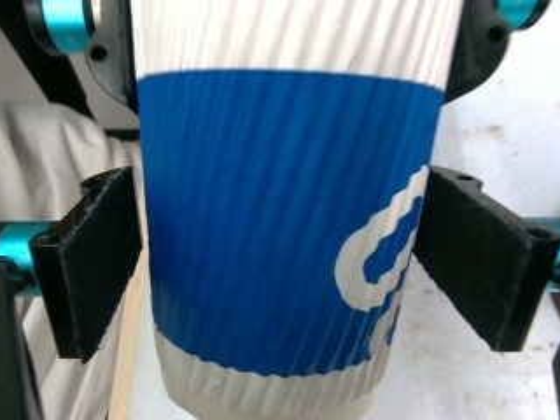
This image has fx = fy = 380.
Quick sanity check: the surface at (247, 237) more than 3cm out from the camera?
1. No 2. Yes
2
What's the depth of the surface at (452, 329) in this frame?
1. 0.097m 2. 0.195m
2
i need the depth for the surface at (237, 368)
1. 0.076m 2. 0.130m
1
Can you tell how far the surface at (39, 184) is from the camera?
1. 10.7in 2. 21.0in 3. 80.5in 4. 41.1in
1
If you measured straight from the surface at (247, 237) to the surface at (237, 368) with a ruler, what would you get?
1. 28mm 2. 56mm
1
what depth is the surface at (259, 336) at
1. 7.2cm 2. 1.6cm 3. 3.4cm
1
